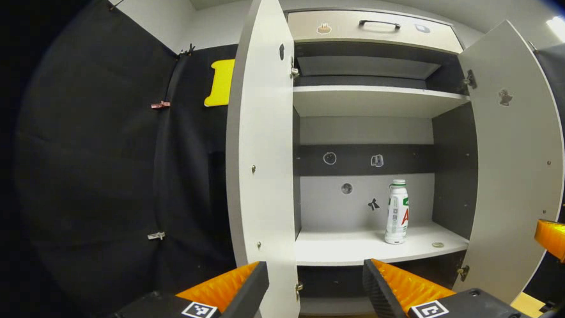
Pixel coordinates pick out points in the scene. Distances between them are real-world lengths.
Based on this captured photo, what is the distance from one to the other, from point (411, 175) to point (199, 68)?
3.957 ft

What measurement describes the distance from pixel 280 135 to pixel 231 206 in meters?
0.187

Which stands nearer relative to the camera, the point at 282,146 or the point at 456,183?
the point at 282,146

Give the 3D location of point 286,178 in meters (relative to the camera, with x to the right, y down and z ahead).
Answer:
(0.007, 0.040, 0.365)

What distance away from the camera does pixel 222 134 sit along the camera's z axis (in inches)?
38.14

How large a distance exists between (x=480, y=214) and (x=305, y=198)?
54.8cm

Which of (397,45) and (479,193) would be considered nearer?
(479,193)

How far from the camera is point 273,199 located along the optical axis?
283mm

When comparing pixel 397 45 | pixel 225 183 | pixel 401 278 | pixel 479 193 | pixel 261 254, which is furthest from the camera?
pixel 225 183

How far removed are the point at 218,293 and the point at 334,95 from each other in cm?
50.0

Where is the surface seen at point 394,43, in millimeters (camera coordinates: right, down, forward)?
(271, -348, 392)

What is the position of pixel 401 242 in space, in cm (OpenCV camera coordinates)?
(32.1, 26.5, 44.9)

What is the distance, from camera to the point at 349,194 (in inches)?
25.73

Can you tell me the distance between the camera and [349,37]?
41.3 cm

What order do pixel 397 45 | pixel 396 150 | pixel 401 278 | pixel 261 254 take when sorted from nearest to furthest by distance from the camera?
pixel 401 278, pixel 261 254, pixel 397 45, pixel 396 150

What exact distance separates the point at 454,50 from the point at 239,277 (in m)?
0.709

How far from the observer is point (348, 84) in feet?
2.189

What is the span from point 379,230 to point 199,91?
43.14 inches

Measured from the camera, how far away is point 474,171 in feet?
1.152

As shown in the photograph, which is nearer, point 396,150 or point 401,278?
point 401,278

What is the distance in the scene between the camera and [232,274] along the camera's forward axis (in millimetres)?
118

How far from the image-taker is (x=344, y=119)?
2.208 feet

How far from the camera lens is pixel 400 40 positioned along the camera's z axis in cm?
38.0
